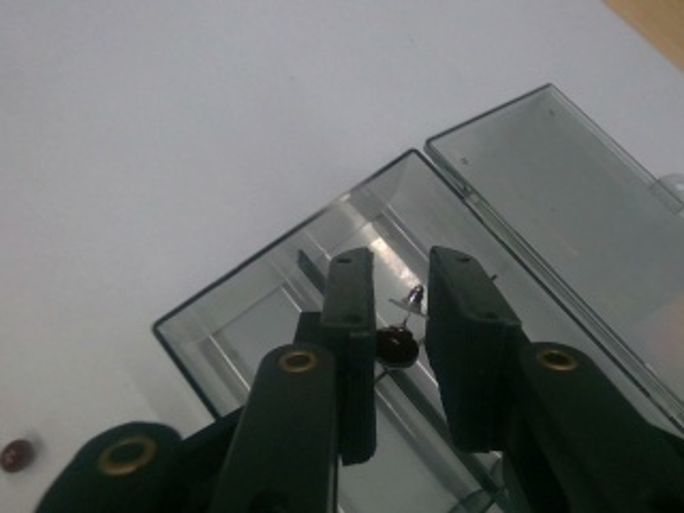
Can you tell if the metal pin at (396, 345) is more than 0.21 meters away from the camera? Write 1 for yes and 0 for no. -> 0
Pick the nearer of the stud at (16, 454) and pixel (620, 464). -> pixel (620, 464)
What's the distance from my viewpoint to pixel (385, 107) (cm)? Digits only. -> 25.6
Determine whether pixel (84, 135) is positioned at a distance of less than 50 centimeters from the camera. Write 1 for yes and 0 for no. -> 1
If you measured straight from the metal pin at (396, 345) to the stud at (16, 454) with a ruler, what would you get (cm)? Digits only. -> 16.0
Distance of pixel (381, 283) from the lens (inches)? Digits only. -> 8.5
